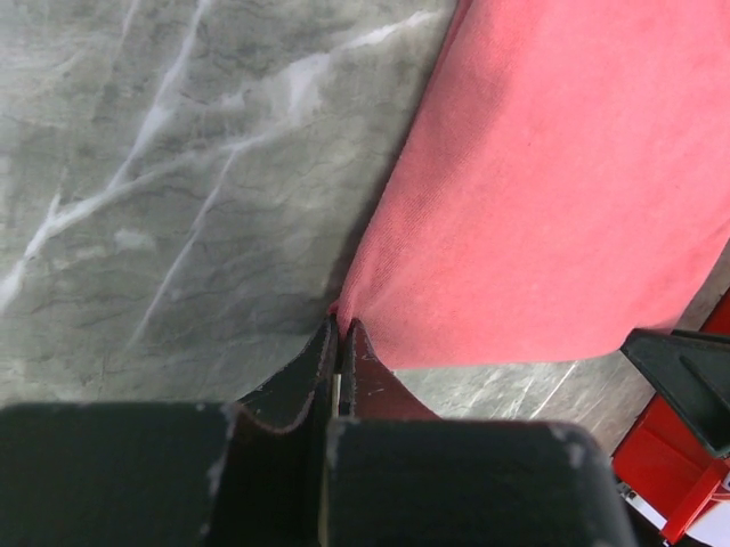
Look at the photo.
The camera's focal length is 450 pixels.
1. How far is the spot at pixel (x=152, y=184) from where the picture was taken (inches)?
4.0
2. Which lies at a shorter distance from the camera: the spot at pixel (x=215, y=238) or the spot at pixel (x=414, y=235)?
spot at pixel (x=215, y=238)
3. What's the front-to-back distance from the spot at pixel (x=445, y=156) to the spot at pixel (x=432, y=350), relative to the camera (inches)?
1.7
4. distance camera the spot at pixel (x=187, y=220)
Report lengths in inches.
4.4
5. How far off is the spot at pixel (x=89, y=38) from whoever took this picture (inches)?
3.3
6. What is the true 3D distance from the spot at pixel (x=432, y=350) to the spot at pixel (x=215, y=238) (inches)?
4.0
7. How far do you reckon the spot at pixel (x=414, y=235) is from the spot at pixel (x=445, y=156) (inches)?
1.0
